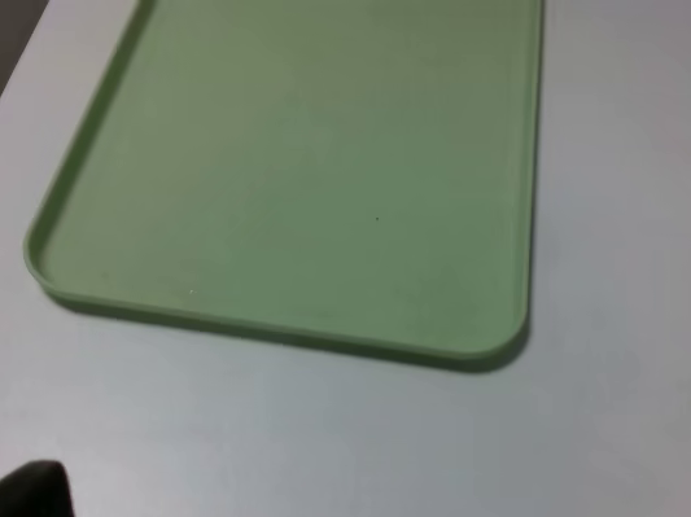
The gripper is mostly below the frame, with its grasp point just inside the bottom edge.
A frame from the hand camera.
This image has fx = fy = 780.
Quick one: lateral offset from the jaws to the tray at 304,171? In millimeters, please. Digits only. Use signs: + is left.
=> 40
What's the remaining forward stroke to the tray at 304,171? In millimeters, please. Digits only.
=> 341
